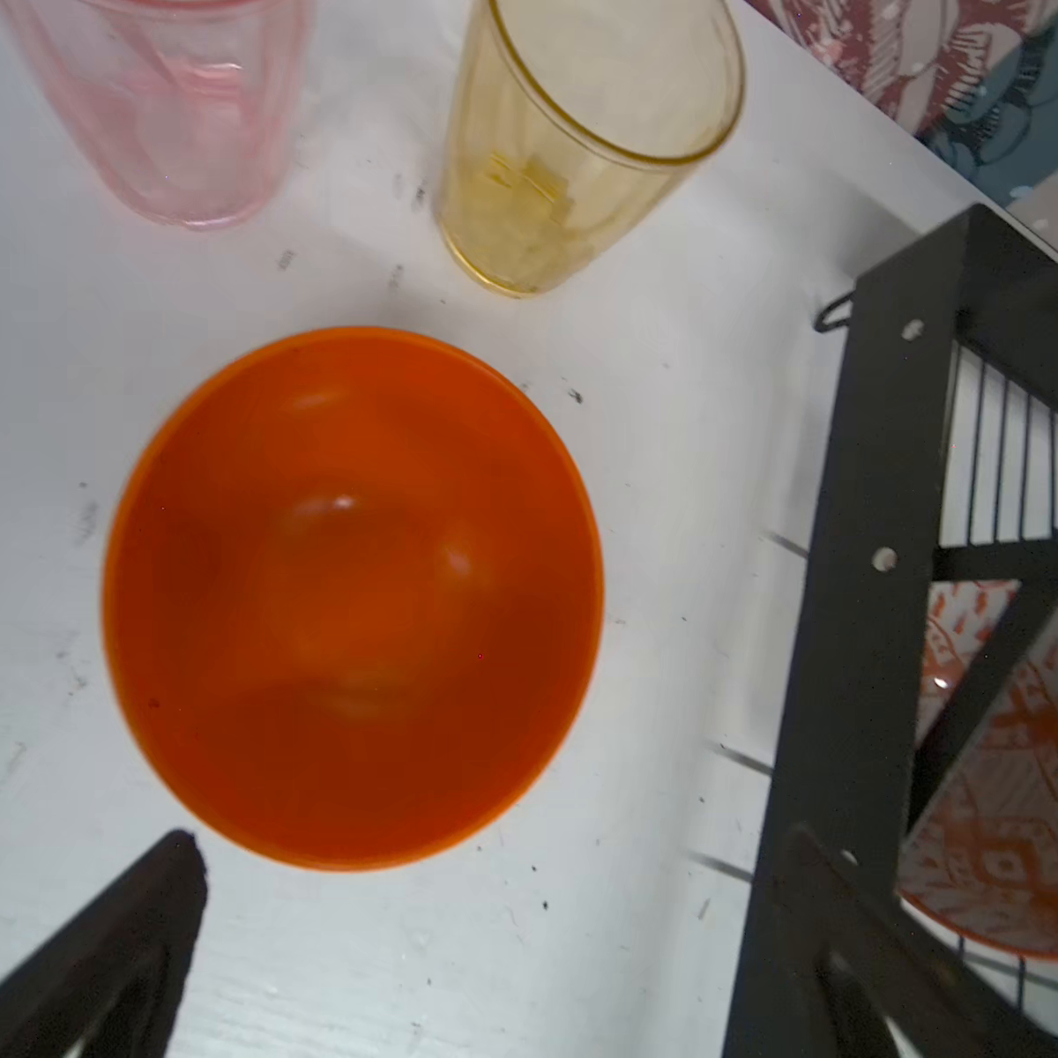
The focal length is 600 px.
For the orange bowl at (352, 578) to get to the dish rack at (1033, 453), it must be dragged across the image to the right.
the depth move for the orange bowl at (352, 578) to reach the dish rack at (1033, 453), relative to the camera, is farther
